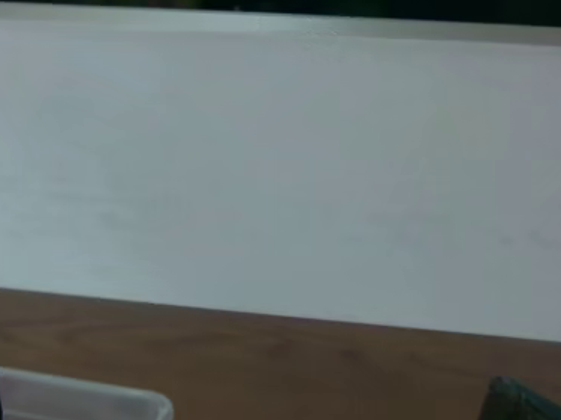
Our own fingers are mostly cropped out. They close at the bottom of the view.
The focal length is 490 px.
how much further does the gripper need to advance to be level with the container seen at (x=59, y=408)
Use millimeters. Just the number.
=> 184
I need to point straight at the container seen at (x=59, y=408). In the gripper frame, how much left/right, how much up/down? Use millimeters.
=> 127 left and 179 down
